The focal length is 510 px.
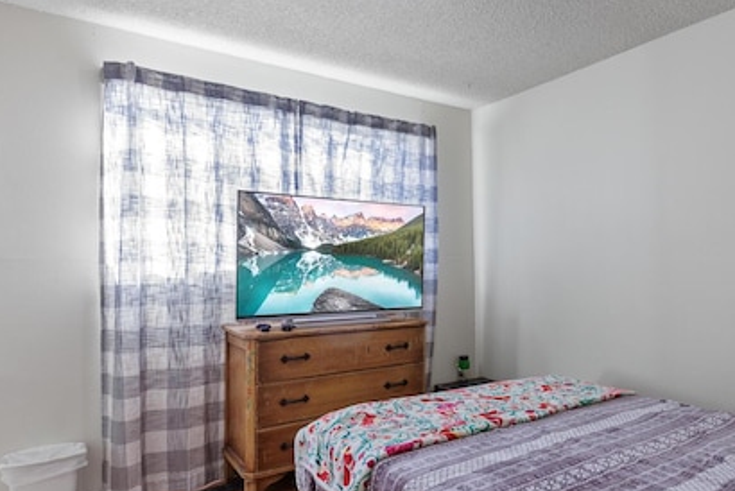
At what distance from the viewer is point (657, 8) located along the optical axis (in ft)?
7.60

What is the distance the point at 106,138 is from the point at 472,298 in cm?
256

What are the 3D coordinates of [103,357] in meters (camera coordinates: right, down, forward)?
(-1.32, 0.59, 2.82)

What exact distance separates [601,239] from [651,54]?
3.44 feet

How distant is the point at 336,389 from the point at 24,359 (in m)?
1.49

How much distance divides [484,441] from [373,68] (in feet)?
8.02

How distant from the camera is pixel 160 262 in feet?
9.48

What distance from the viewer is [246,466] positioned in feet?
8.82

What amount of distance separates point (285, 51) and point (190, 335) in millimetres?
1694

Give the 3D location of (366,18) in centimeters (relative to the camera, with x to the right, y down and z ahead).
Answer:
(2, -113, 265)

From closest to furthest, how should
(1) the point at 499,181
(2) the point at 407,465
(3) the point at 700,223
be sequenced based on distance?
(2) the point at 407,465 → (3) the point at 700,223 → (1) the point at 499,181

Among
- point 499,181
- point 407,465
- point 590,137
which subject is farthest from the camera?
point 499,181

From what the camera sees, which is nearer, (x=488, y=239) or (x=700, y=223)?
(x=700, y=223)

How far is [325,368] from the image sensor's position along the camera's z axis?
2.85 metres

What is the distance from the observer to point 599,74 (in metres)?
2.95

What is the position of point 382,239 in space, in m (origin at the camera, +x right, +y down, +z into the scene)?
(0.12, -0.03, 3.30)

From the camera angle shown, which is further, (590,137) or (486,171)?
(486,171)

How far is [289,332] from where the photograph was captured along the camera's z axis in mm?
2744

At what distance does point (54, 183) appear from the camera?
2796 millimetres

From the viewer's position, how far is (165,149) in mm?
2934

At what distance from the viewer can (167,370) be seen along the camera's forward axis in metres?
2.86

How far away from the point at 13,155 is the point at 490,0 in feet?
7.76

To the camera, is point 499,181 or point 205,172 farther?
point 499,181
